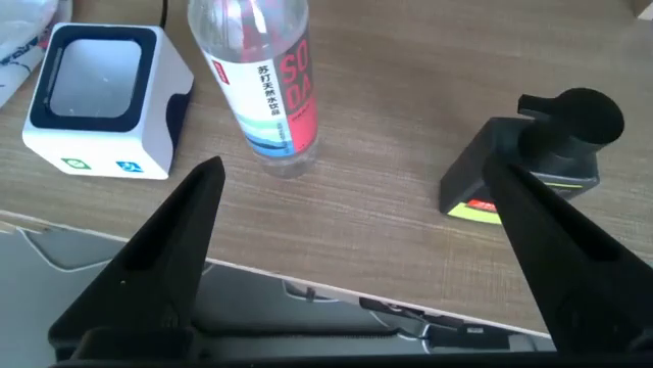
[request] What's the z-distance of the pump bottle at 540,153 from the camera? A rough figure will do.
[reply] 17 centimetres
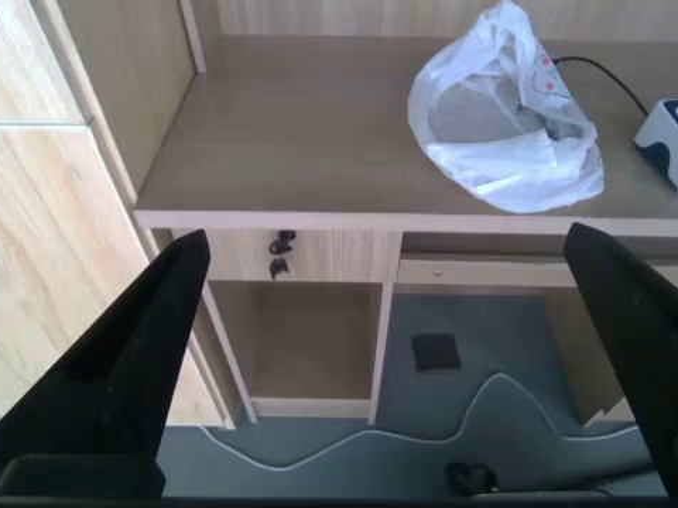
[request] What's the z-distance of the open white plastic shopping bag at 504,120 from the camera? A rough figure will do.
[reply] 66 centimetres
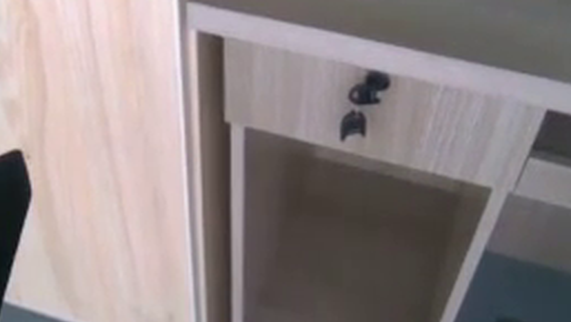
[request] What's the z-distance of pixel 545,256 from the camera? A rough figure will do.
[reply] 125 centimetres
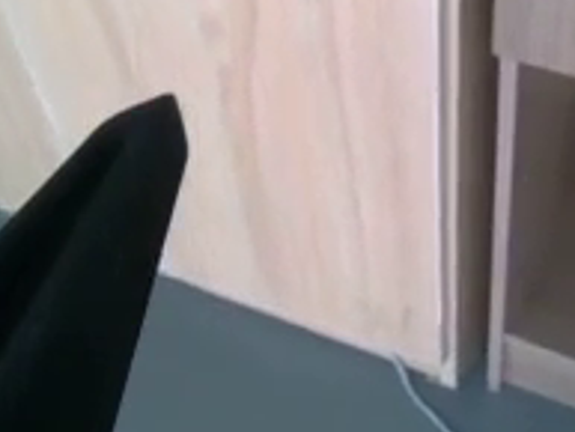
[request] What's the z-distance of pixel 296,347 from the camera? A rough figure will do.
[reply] 117 centimetres
